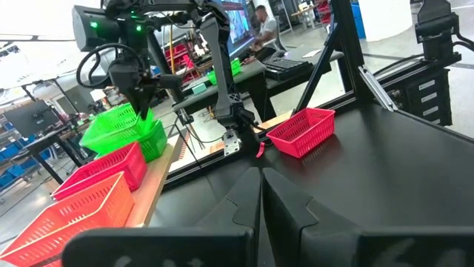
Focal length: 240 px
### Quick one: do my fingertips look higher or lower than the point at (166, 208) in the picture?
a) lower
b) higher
b

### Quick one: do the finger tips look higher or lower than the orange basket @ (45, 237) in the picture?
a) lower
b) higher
b

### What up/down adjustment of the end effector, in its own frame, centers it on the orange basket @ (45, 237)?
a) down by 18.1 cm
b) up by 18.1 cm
a

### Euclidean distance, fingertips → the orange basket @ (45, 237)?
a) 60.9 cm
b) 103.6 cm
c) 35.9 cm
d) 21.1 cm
c

